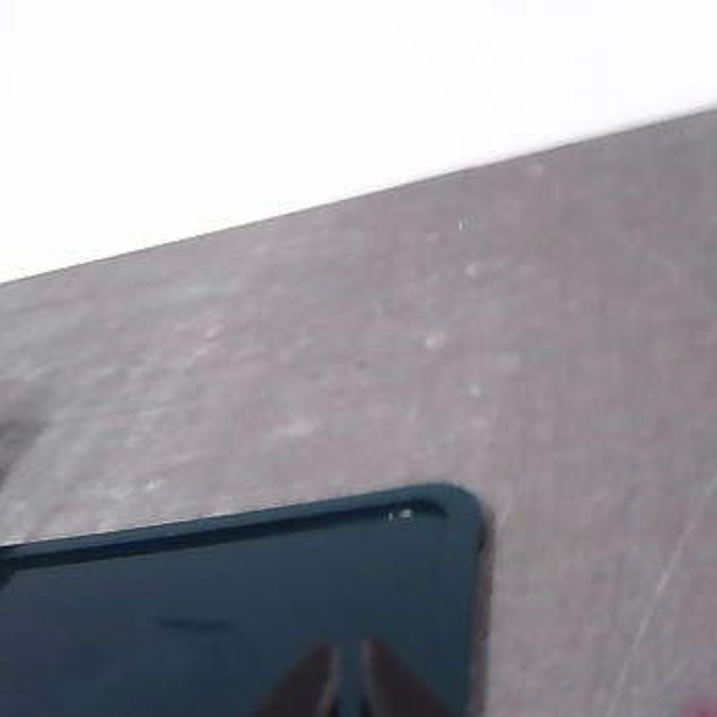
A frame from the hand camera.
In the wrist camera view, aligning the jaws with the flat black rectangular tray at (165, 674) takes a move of 2 in left and 5 in down.
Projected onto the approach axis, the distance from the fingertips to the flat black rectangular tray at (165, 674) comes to 7 in.
